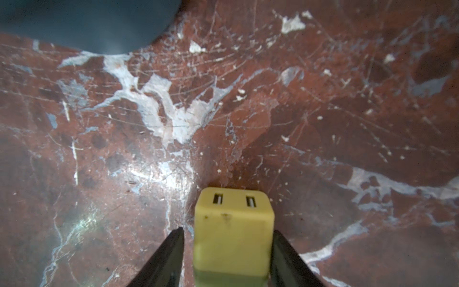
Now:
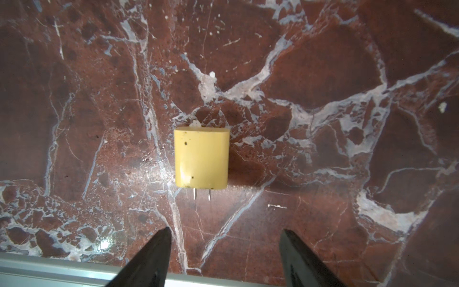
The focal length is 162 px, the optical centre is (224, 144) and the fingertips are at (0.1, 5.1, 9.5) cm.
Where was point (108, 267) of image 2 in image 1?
out of view
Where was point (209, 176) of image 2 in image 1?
out of view
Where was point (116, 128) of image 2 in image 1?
[132, 265]
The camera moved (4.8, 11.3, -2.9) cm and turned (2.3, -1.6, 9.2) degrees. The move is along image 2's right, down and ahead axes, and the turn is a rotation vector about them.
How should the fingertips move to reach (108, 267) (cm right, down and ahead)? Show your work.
Match in image 1: out of view, so can't triangulate
Estimated depth ~ 17.8 cm
Right of the camera ~ -12.8 cm
Down from the camera ~ 12.7 cm
Offset = (right, down, depth) - fingertips = (-12.8, 12.7, 17.8) - (0.1, 5.1, 9.5) = (-12.9, 7.6, 8.3) cm
Would closing now pinch that exact spot? no
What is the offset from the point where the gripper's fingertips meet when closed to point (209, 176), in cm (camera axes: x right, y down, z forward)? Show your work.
Match in image 1: out of view, so can't triangulate
Estimated depth ~ 12.3 cm
Right of the camera = (x - centre x) * depth / focal length = (209 - 224) * 12.3 / 162 = -1.1 cm
Down from the camera = (y - centre y) * depth / focal length = (176 - 144) * 12.3 / 162 = 2.4 cm
Offset = (right, down, depth) - fingertips = (-1.1, 2.4, 12.3) - (0.1, 5.1, 9.5) = (-1.2, -2.7, 2.8) cm
Would closing now pinch that exact spot? no
